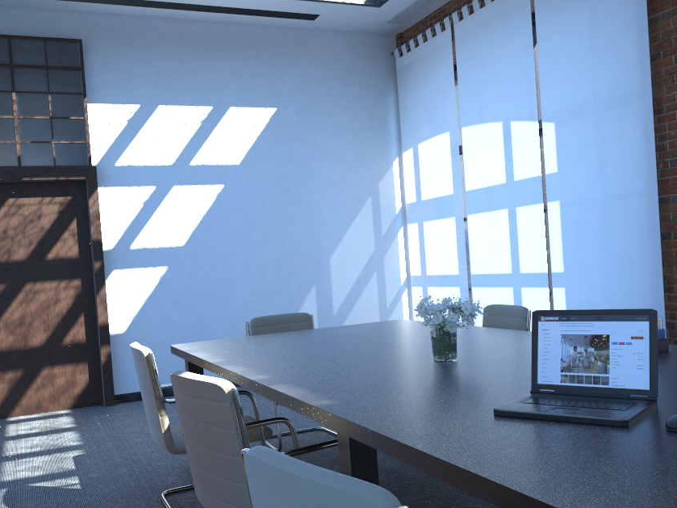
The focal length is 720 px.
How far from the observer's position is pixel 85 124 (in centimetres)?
727

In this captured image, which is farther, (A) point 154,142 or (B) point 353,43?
(B) point 353,43

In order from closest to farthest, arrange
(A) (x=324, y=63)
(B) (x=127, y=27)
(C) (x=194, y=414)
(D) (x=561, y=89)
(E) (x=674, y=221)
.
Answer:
(C) (x=194, y=414) → (E) (x=674, y=221) → (D) (x=561, y=89) → (B) (x=127, y=27) → (A) (x=324, y=63)

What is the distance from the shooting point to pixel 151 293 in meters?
7.53

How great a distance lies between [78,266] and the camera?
731 cm

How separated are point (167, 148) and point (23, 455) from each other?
353 centimetres

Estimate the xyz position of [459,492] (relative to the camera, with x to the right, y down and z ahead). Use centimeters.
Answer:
(66, 129, 384)

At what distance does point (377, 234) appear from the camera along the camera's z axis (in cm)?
862

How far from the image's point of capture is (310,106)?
8337 mm

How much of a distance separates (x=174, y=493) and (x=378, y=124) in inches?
220

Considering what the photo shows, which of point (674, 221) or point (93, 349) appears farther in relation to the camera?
point (93, 349)

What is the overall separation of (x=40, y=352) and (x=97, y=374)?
0.59 m

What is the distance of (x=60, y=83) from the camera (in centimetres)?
722

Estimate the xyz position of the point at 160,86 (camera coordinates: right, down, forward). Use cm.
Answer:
(-188, -177, 766)

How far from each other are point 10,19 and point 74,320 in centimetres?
300

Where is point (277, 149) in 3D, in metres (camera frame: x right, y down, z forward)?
(-0.69, -1.18, 8.15)

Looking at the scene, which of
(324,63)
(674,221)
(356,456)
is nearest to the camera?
(356,456)

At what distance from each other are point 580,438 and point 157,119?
6.65m

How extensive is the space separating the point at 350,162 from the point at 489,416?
6625 millimetres

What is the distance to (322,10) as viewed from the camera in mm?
7807

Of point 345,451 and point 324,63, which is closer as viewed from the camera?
point 345,451

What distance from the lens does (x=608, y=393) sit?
2.14 m

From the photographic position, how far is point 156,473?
463cm
